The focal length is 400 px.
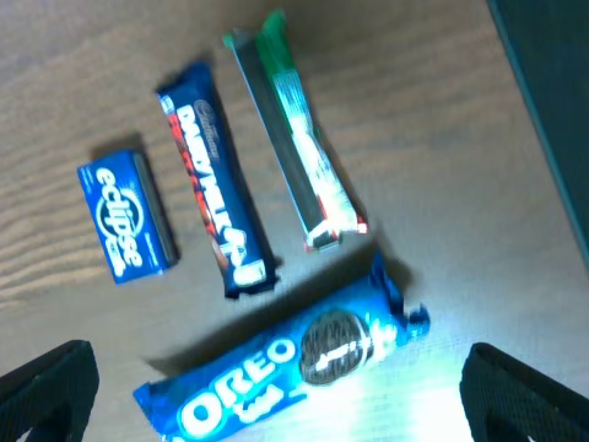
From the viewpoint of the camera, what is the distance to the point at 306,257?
0.248 m

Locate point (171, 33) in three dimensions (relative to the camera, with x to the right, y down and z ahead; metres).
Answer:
(-0.075, -0.114, 0.239)

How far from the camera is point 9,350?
0.937ft

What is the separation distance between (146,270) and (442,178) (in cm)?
18.3

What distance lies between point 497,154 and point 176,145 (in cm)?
18.9

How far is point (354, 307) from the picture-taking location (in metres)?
0.210

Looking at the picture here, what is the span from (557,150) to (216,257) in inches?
7.75

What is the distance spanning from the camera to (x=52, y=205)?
264 mm

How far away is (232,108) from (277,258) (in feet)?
0.315

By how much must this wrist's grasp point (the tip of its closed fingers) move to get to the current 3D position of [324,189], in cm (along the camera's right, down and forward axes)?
(2.2, -5.1, 12.6)

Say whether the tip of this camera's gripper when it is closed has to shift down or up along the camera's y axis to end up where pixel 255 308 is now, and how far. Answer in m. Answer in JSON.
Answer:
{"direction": "down", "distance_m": 0.023}

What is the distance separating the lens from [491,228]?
0.766 feet

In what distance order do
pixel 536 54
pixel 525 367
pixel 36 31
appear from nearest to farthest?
pixel 525 367
pixel 536 54
pixel 36 31

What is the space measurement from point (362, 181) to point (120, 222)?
0.147 m

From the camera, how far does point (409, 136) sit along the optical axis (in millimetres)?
231

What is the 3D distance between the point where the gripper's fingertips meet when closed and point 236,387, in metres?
0.145

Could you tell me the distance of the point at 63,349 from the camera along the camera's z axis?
8.3 cm

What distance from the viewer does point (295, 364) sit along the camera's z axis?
8.50 inches

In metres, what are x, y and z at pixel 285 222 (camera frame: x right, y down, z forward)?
(-0.006, 0.001, 0.247)

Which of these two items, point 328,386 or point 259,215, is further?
point 259,215

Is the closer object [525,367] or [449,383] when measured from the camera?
[525,367]

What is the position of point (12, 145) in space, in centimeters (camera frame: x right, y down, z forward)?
(-19.3, -5.2, 26.2)

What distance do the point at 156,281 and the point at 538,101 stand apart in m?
0.248

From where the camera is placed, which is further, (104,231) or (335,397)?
(335,397)

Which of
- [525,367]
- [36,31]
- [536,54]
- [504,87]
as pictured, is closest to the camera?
[525,367]

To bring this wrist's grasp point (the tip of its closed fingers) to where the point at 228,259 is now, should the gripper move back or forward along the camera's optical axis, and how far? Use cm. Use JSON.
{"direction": "forward", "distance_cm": 14.0}

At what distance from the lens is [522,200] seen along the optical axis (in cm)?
22.9
